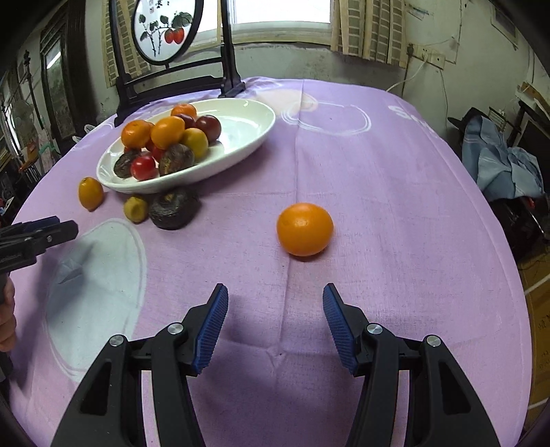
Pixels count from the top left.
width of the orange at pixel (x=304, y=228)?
38 mm
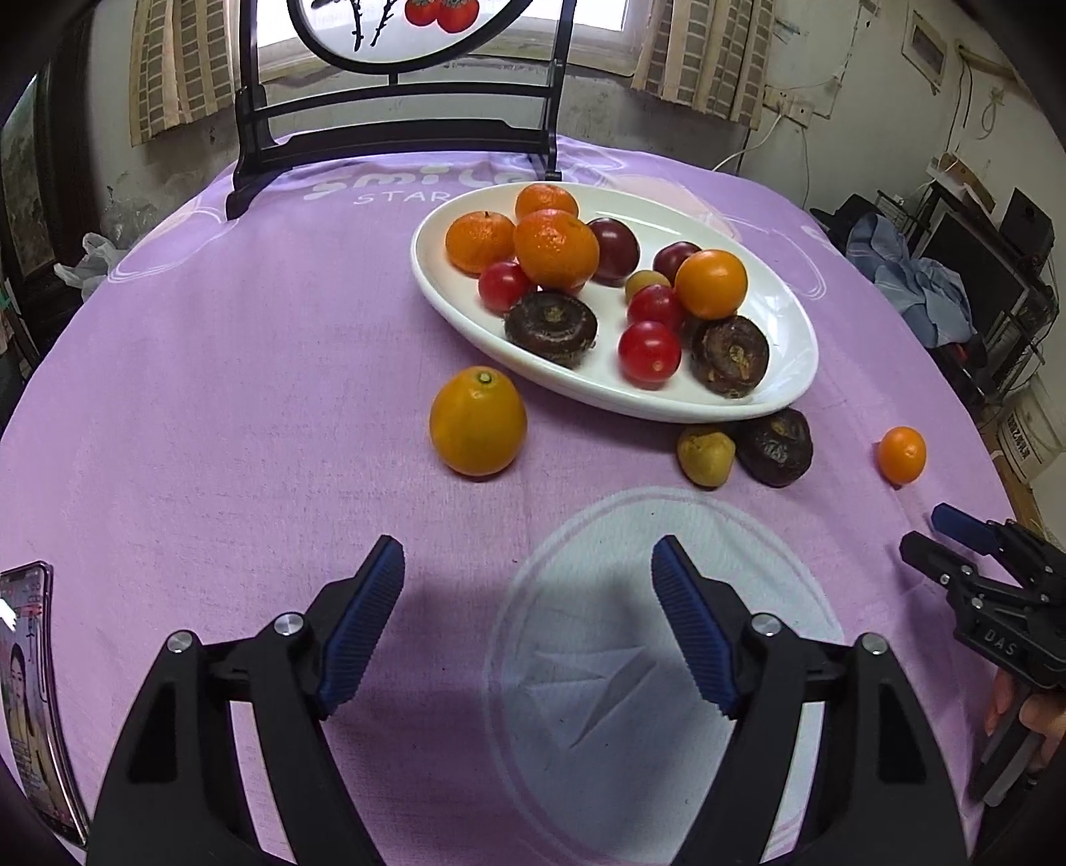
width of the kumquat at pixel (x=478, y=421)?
36 mm
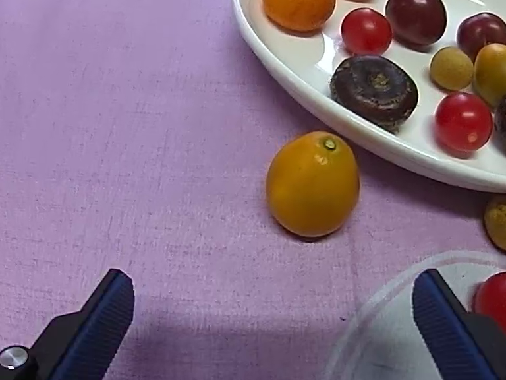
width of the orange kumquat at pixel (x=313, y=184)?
35 mm
